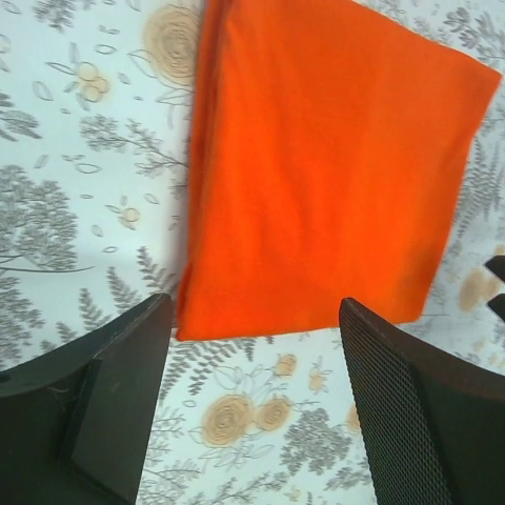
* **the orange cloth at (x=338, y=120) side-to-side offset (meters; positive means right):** 0.05
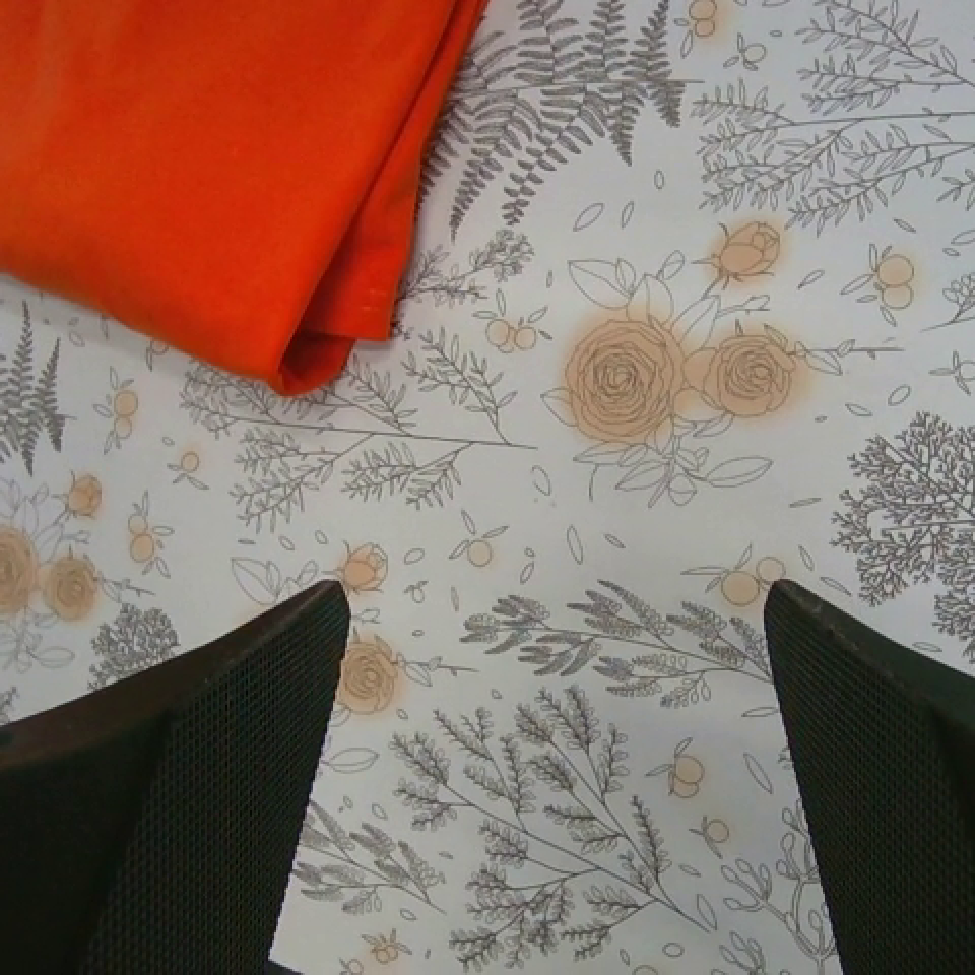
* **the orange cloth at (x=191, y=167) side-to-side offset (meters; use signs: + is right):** -0.13
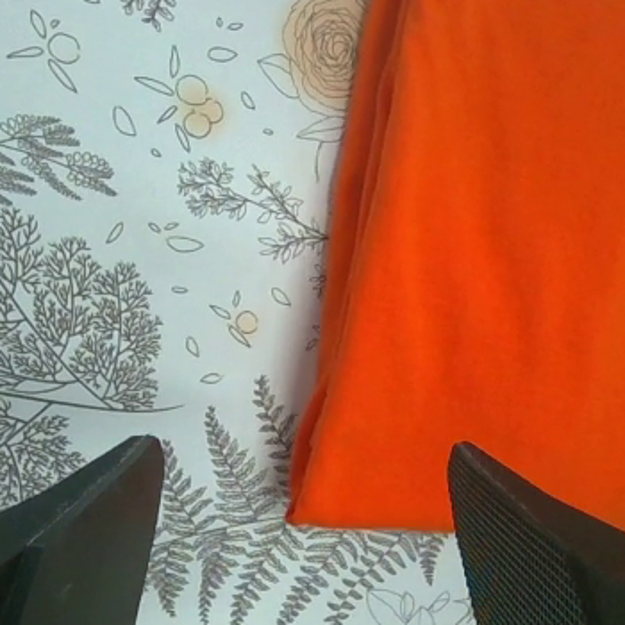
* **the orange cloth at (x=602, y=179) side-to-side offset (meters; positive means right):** 0.10
